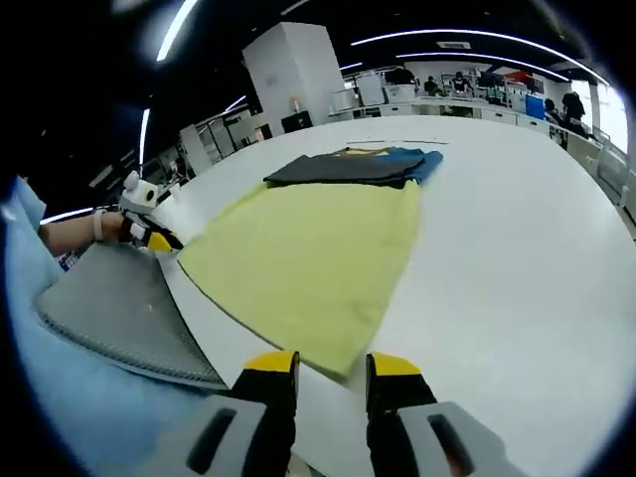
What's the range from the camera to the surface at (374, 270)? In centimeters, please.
Close to 16.9 cm.
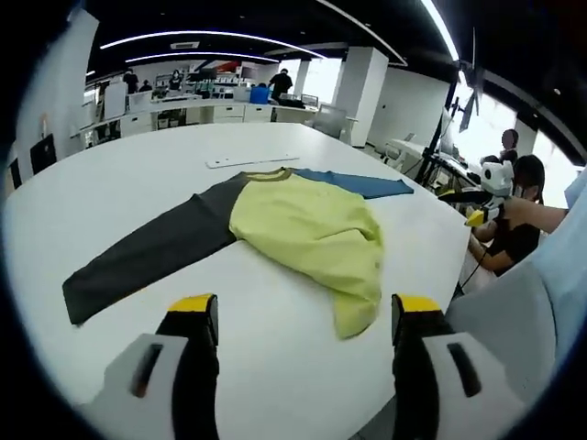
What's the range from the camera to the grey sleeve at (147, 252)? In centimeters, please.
Close to 20.5 cm.
